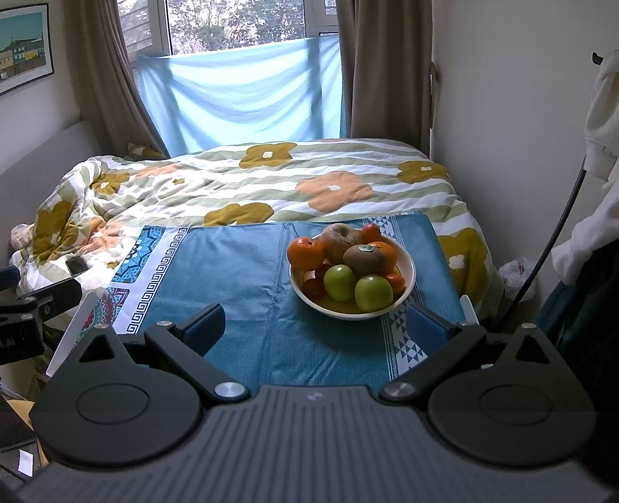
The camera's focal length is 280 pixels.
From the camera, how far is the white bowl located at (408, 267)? 45.4 centimetres
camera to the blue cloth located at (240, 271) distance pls 50.9 centimetres
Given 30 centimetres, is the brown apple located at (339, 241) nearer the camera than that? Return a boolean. false
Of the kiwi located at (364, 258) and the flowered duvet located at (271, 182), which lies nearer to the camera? the kiwi
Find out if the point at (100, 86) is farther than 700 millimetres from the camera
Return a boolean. true
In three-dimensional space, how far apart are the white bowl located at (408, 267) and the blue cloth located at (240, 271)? 29.3 centimetres
